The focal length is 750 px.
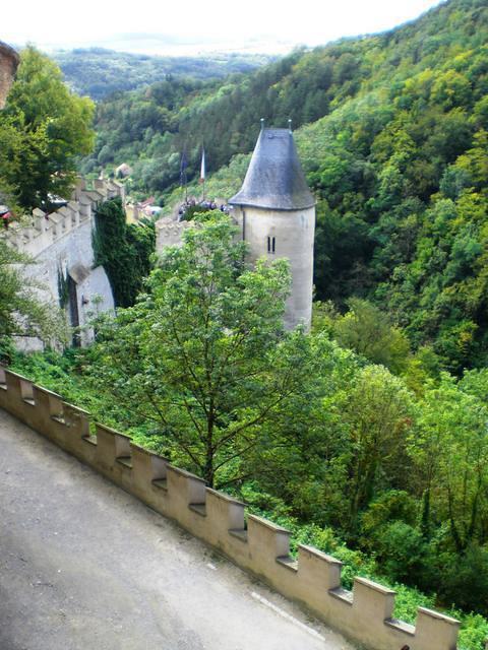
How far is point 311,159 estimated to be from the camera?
64.8 m

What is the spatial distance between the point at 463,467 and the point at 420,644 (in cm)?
876

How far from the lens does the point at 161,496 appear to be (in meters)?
11.2

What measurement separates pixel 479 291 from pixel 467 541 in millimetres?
38170

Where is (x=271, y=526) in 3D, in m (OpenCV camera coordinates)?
(0.36, 2.59, 9.69)

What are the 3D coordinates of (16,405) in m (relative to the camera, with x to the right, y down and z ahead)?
(-4.16, 1.48, 13.82)

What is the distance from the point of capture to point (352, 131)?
70.1 meters

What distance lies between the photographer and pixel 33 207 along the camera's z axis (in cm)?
2694

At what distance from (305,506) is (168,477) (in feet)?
15.8

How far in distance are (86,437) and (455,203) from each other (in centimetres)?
5222

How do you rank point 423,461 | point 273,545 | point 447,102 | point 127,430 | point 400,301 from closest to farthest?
point 273,545 → point 127,430 → point 423,461 → point 400,301 → point 447,102

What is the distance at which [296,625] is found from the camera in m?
9.28

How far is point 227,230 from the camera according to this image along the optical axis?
12805 millimetres

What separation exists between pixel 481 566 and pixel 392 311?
42.3m

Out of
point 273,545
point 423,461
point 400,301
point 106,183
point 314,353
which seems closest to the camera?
point 273,545

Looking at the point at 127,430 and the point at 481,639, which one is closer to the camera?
the point at 481,639

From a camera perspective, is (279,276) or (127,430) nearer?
(279,276)

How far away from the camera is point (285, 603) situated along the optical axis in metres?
9.62

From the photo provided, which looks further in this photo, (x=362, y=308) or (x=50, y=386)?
(x=362, y=308)

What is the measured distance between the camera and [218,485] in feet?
42.1

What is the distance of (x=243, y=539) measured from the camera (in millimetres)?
10086

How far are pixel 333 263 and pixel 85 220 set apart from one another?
3855cm

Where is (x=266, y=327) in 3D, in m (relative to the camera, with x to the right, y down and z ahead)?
(0.37, 0.04, 12.08)
